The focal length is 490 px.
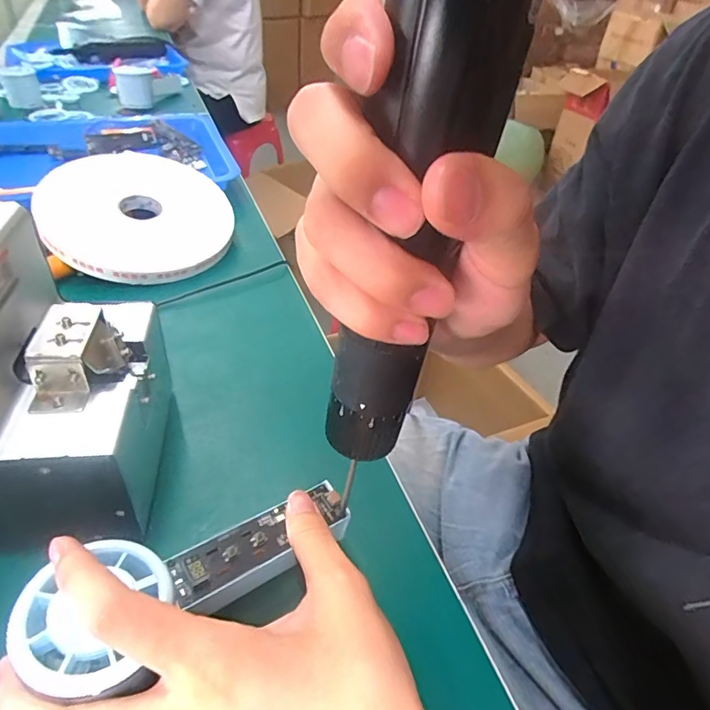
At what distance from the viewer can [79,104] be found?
860 millimetres

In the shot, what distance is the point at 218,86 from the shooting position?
1.642 m

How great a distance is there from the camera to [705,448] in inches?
9.34

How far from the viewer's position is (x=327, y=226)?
0.473 ft

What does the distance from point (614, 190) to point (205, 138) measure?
2.005ft

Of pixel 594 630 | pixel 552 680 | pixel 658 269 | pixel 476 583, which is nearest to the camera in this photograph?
pixel 658 269

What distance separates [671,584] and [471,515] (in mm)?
237

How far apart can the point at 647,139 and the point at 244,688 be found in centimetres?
33.3

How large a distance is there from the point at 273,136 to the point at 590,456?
180.0 cm

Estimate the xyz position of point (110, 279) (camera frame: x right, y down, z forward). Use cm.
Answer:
(-22.1, -6.8, 44.8)

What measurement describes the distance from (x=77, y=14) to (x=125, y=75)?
1.021 meters

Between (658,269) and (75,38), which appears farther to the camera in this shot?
(75,38)

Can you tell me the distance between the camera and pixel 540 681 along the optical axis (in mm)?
388

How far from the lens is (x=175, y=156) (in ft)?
2.305

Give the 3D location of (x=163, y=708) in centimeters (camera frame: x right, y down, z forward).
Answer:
(-6.8, 12.7, 17.7)

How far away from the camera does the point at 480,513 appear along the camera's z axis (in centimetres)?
48.1

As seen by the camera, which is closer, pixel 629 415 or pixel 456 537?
pixel 629 415

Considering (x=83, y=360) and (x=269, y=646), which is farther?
(x=83, y=360)

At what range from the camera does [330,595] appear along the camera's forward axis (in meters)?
0.206

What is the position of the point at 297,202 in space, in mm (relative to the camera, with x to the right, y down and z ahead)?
(-186, -493, 1602)

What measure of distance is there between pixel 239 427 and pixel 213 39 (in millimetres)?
1629

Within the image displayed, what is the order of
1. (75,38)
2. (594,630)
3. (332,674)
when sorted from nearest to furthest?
(332,674) < (594,630) < (75,38)

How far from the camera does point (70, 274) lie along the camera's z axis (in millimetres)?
455
